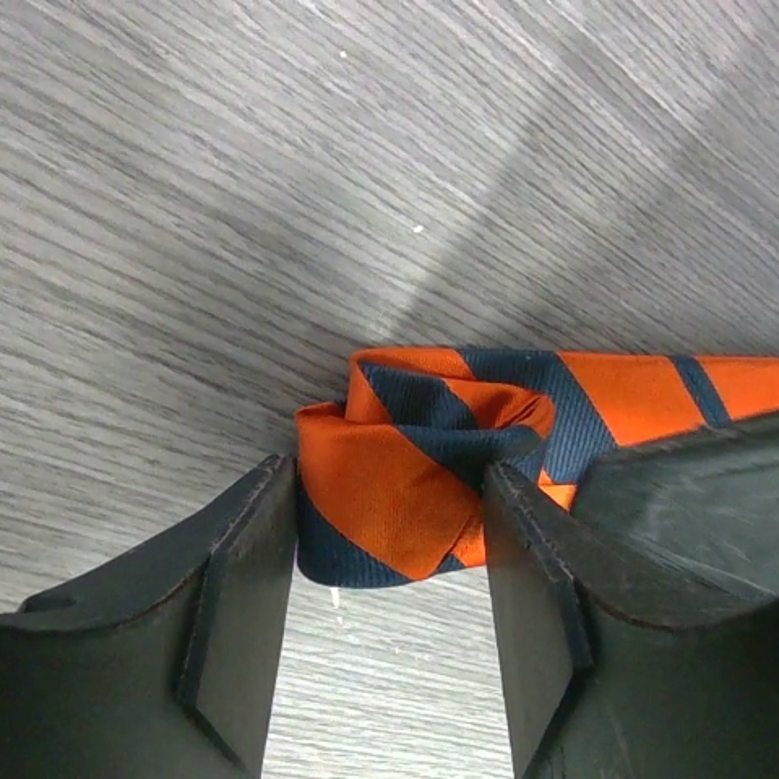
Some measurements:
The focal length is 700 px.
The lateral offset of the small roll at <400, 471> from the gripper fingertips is 0.3 centimeters to the right.
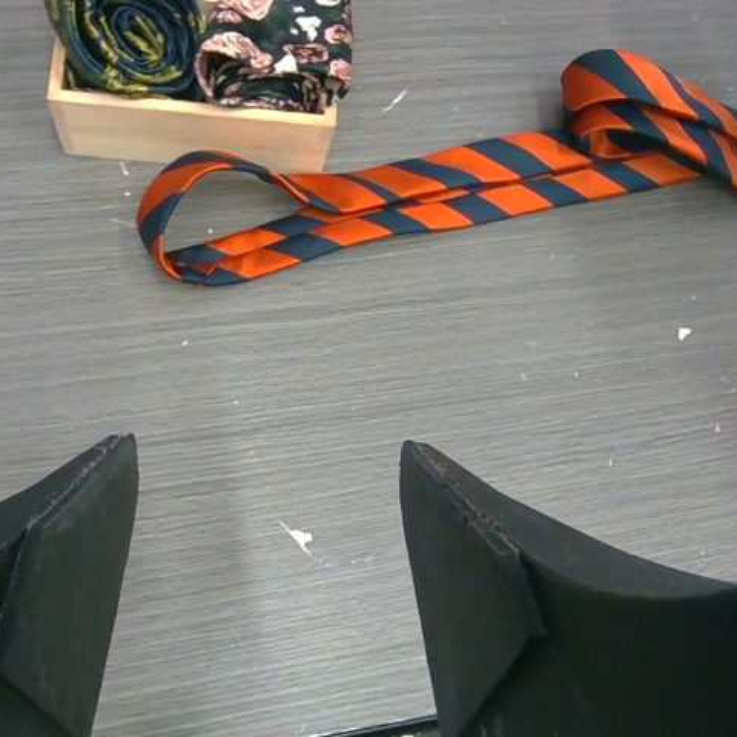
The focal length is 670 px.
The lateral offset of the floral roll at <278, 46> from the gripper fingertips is 0.3 centimeters to the right.
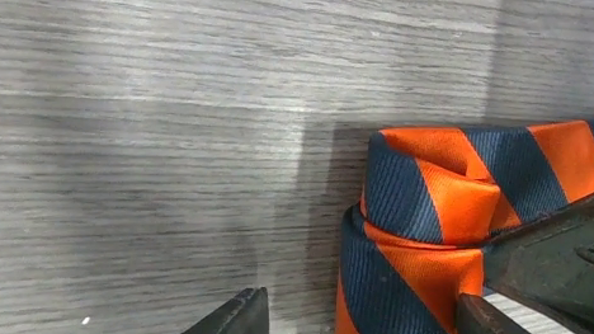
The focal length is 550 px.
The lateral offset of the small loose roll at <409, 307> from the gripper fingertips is 1.3 centimeters to the right.
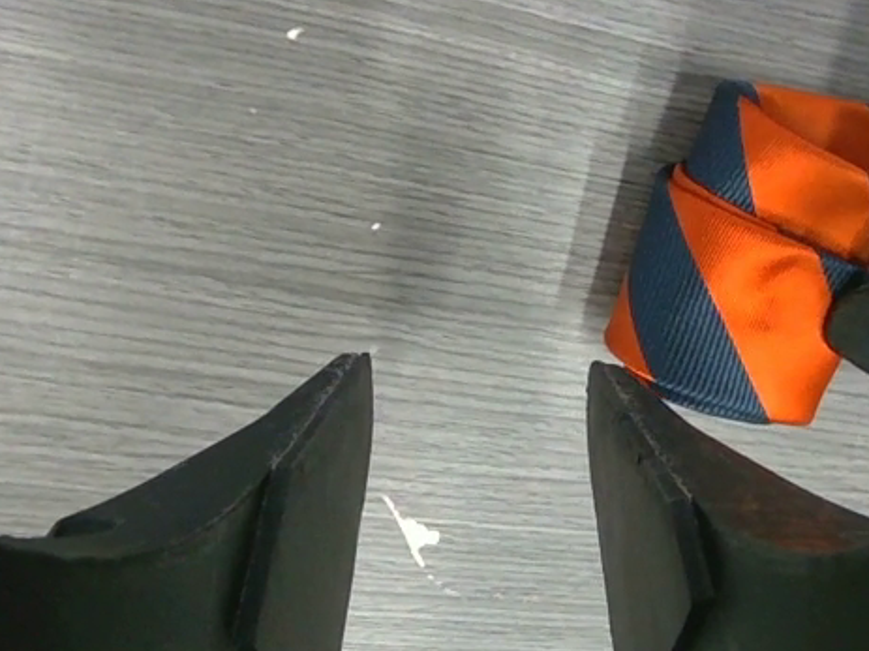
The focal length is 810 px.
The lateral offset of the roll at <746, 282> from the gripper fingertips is 5.6 centimeters to the right.
